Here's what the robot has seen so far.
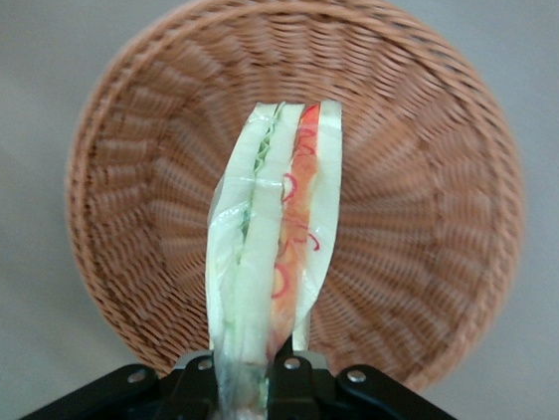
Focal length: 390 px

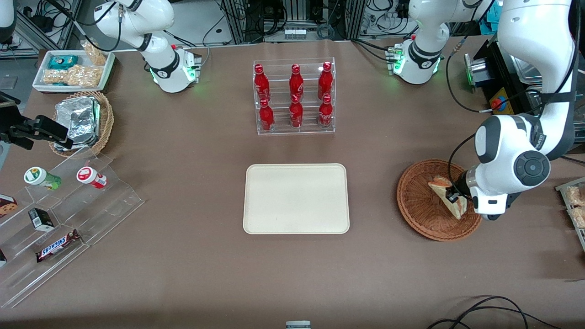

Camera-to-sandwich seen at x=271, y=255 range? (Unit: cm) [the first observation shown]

13.7

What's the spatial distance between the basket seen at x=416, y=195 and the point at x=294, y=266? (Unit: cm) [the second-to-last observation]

16.2

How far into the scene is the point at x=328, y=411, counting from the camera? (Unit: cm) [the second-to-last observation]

10.6

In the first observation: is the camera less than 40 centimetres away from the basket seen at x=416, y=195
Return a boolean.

True

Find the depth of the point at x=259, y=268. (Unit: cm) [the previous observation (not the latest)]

13.4

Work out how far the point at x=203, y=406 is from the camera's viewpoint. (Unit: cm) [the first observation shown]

9.2

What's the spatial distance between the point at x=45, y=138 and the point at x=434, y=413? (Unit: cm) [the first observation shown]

33.7

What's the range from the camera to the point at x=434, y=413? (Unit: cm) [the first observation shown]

9.3

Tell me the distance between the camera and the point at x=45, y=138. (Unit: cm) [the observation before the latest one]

31.6

